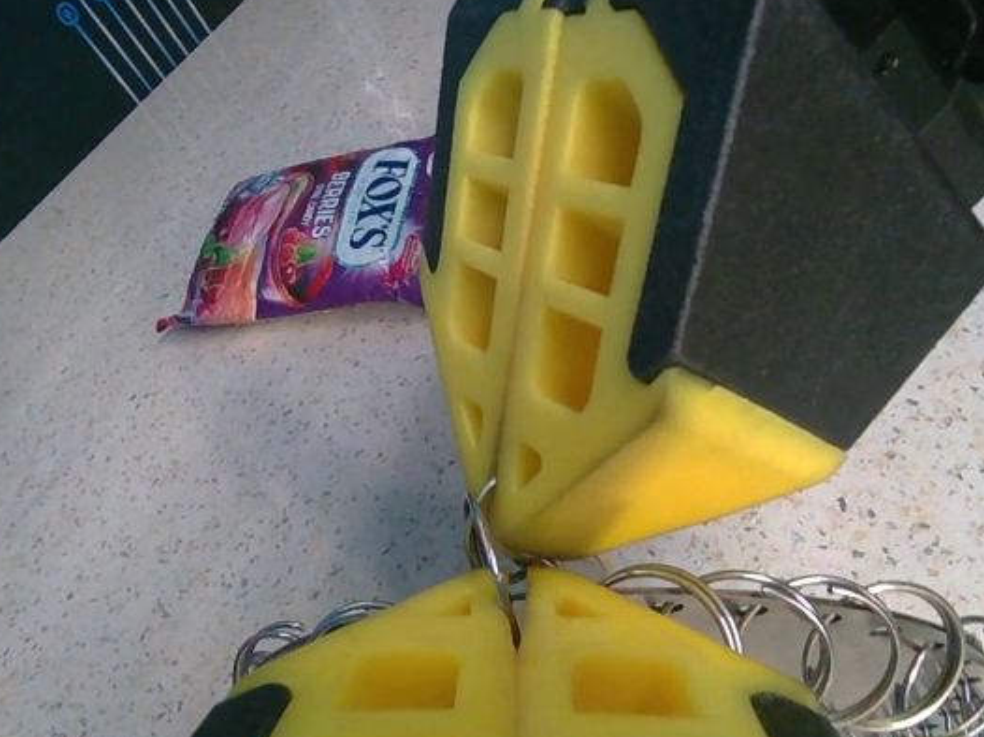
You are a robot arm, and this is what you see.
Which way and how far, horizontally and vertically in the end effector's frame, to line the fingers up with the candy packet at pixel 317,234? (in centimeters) 10.8 cm to the left, 4.9 cm down
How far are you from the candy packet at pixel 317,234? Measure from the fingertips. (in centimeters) approx 32.0 cm
